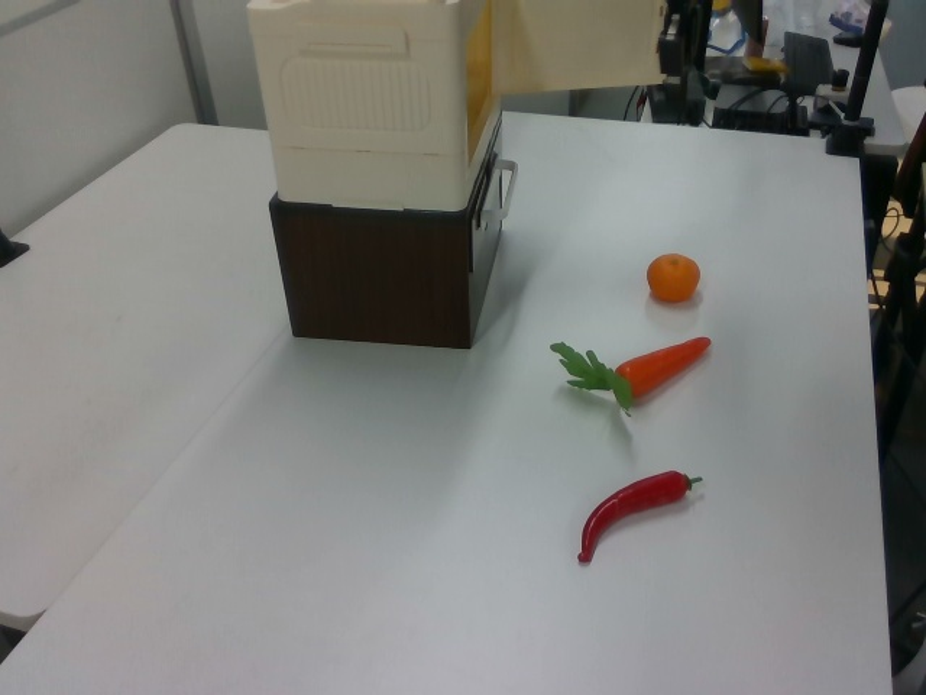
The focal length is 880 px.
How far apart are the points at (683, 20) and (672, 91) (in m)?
0.095
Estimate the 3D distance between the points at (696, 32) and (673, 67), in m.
0.060
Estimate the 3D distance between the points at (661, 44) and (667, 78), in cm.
6.8
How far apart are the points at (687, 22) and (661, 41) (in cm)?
5.0
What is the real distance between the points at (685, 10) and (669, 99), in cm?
11.7
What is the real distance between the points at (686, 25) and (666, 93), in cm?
9.1
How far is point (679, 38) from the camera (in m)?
1.015
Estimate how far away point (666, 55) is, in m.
1.041
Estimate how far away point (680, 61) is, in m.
1.045
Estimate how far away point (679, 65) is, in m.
1.049
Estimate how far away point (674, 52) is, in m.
1.032
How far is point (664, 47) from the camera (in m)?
1.030
